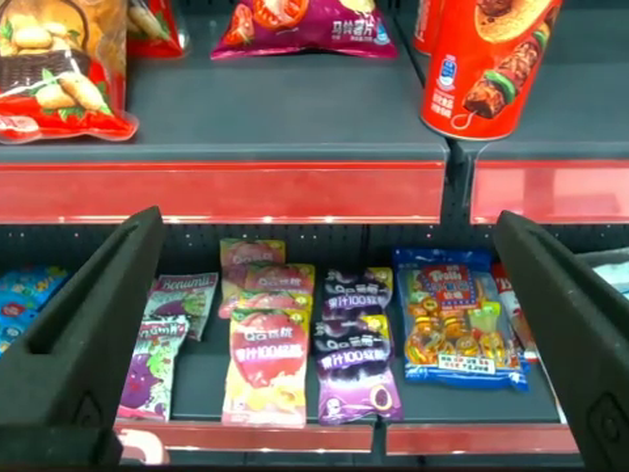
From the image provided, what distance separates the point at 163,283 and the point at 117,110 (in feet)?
1.614

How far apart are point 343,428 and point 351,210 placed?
38.8cm

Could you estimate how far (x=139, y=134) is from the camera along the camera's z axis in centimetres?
28.1

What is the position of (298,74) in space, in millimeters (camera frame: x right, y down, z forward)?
(-14, -135, 359)

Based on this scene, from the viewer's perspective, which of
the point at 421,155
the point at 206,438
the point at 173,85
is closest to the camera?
the point at 421,155

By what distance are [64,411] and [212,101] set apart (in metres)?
0.285

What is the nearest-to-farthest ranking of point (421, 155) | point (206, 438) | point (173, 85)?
1. point (421, 155)
2. point (173, 85)
3. point (206, 438)

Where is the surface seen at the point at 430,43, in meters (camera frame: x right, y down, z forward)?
(0.102, -0.169, 0.382)

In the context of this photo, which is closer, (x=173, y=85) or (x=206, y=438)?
(x=173, y=85)

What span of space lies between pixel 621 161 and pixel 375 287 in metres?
0.461

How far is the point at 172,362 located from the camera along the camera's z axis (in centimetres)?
58.7

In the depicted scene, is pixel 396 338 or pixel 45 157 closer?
pixel 45 157

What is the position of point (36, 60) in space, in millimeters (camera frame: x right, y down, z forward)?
(-180, -113, 269)

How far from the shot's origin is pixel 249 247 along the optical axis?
0.736 meters

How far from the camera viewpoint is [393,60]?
38.0 cm

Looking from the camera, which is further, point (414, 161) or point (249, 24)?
point (249, 24)

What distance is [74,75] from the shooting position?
0.883ft

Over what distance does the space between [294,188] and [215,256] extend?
519 mm

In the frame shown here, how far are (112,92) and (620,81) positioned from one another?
1.241 ft

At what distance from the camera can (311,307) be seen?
2.140 feet

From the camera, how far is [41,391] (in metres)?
0.068

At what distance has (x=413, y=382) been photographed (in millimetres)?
588

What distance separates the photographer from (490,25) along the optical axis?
0.793 ft
